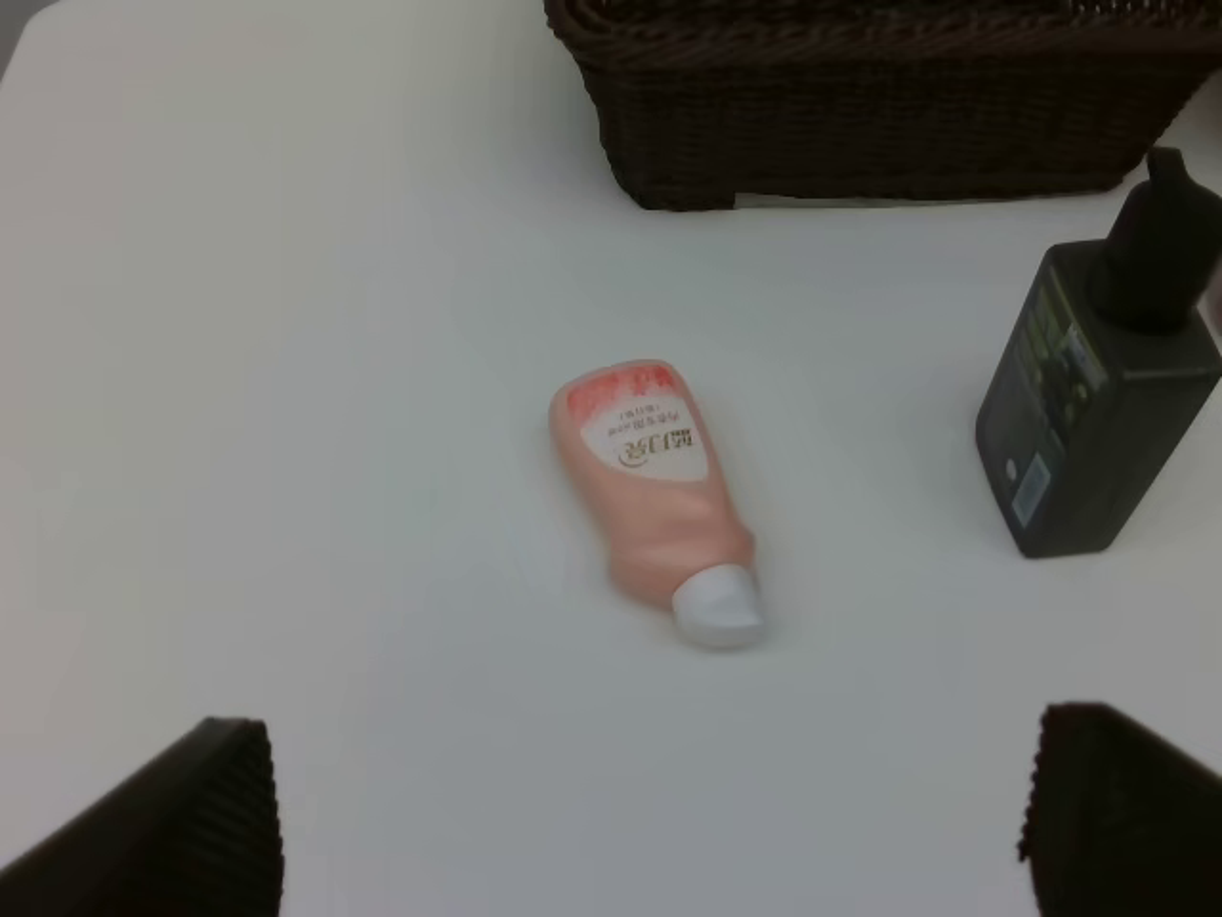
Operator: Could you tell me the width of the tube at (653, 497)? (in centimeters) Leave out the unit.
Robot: 4.8
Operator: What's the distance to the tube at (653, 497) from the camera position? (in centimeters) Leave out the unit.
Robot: 40.0
